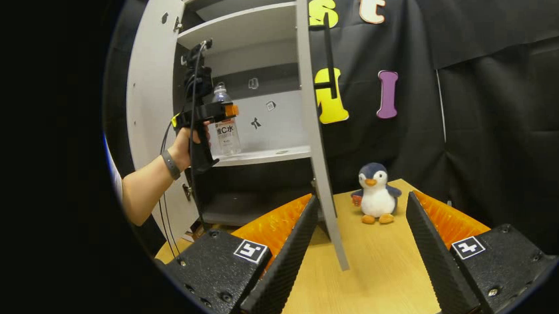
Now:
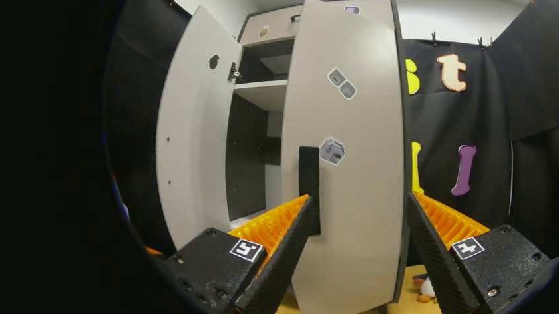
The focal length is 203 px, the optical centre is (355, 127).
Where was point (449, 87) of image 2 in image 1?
[367, 20]
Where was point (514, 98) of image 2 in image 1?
[436, 30]
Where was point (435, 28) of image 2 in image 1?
out of view
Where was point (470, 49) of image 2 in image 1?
out of view
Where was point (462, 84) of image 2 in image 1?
[380, 18]
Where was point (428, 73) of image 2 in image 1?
[346, 9]
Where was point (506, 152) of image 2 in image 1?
[430, 78]
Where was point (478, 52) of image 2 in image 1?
out of view
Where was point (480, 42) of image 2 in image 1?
out of view
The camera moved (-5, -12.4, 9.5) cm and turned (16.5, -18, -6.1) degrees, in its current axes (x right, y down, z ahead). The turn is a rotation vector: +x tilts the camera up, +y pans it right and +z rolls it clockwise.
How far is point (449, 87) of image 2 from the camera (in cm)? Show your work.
In image 1: (367, 20)
Lens distortion: too large to triangulate
Depth ≈ 100.8 cm
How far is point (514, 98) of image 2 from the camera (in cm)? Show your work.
In image 1: (436, 30)
Lens distortion: too large to triangulate
Depth ≈ 85.9 cm
